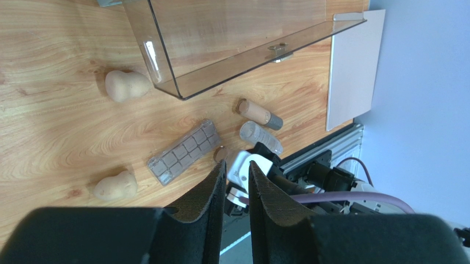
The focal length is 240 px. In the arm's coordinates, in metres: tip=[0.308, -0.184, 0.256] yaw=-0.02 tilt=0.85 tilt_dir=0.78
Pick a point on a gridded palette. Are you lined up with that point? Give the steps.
Gridded palette: pixel (199, 141)
Where the gripper would land if lowered straight down: (129, 104)
Offset right in the picture ≈ 0.105 m
Offset up in the picture ≈ -0.075 m
Picture right, in the arm's axes = (cos(yaw), sin(yaw)) = (cos(-0.02), sin(-0.02)) = (1.000, -0.020)
Picture up, in the arm's axes = (-sin(yaw), cos(yaw)) = (0.020, 1.000)
Move = offset right × picture right + offset up × picture up = 0.105 × (1.000, -0.020) + (-0.075) × (0.020, 1.000) = (0.103, -0.077) m
Target = tip + move = (0.308, -0.184) + (0.103, -0.077) = (0.411, -0.261) m
Length of the move = √(0.103² + (-0.077)²) = 0.129 m
Lined up (within 0.02 m)? 0.129 ≥ 0.02, so no
